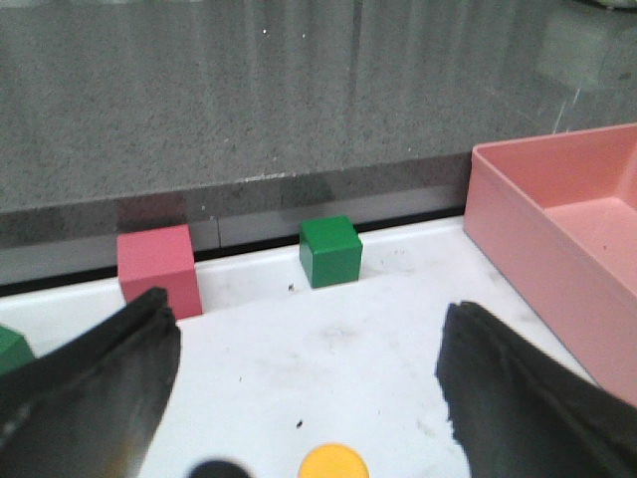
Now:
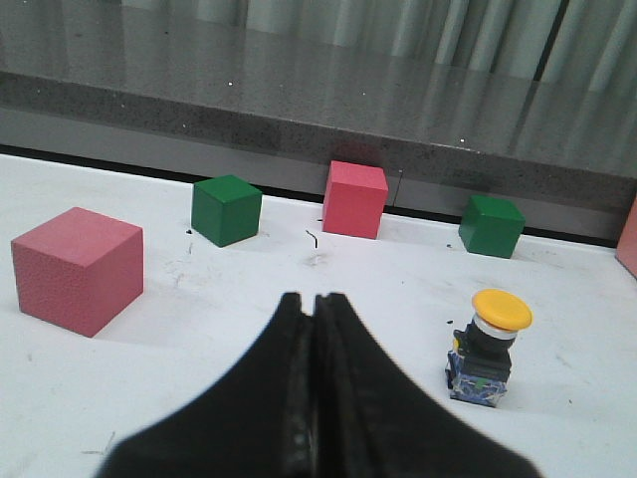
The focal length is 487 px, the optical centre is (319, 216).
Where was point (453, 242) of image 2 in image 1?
[295, 279]
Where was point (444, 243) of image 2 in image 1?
[285, 285]
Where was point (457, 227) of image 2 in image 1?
[297, 251]
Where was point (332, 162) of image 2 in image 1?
[119, 239]
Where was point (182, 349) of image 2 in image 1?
out of view
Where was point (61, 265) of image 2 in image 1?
out of view
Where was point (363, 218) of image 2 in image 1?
[178, 302]
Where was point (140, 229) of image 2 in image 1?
out of view
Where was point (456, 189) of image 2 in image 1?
[284, 214]
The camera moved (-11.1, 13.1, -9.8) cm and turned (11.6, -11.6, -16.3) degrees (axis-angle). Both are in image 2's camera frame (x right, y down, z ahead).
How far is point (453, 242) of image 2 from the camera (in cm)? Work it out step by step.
In image 1: (295, 279)
Lens distortion: small
Corrected for the turn = (295, 279) rotated by (-11.6, 11.6, 16.3) degrees = (362, 388)
Disparity in y = 388 - 242 = 146 px
Pixels from centre = 388 - 216 = 172 px
Depth = (focal length * move down - pixels from centre * move ahead) / disparity = (487 * 13.1 - 172 * (-9.8)) / 146 = (6379.7 - (-1685.6)) / 146 = 8065.3 / 146 = 55.2 cm
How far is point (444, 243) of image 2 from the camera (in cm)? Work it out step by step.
In image 1: (285, 285)
Lens distortion: small
Corrected for the turn = (285, 285) rotated by (-11.6, 11.6, 16.3) degrees = (350, 390)
Disparity in y = 390 - 243 = 147 px
Pixels from centre = 390 - 216 = 174 px
Depth = (focal length * move down - pixels from centre * move ahead) / disparity = (487 * 13.1 - 174 * (-9.8)) / 147 = (6379.7 - (-1705.2)) / 147 = 8084.9 / 147 = 55.0 cm
